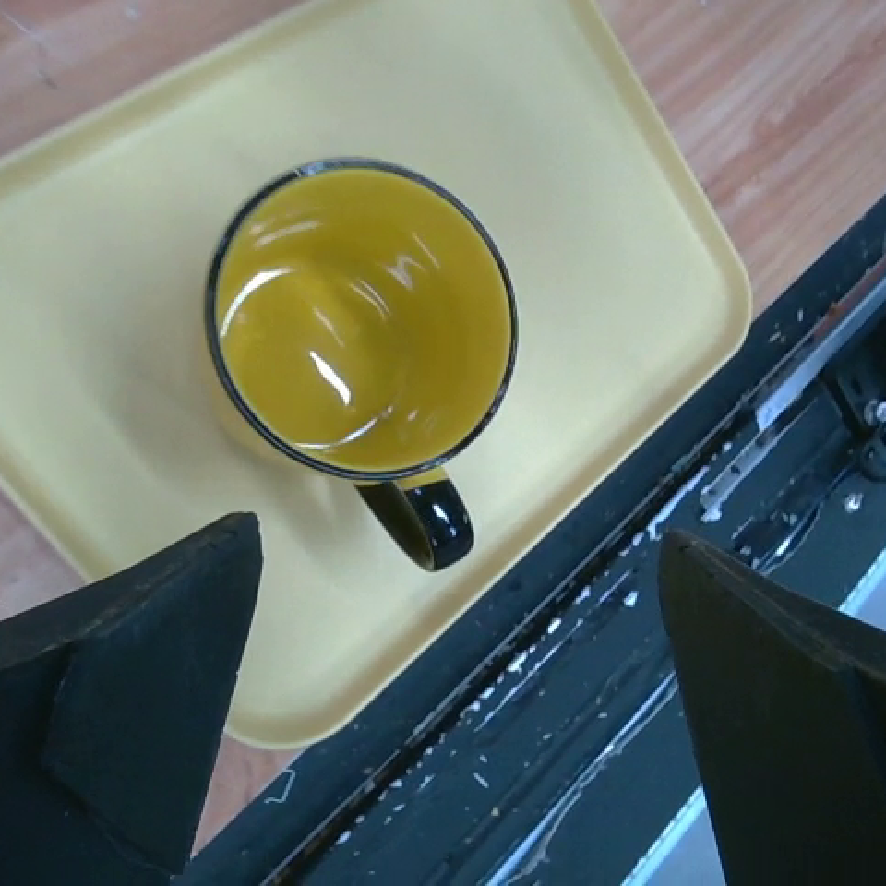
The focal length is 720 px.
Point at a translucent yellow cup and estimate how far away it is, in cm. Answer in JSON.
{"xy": [360, 318], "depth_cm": 27.1}
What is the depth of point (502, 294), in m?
0.212
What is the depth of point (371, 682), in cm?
27.4
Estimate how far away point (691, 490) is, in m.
0.352
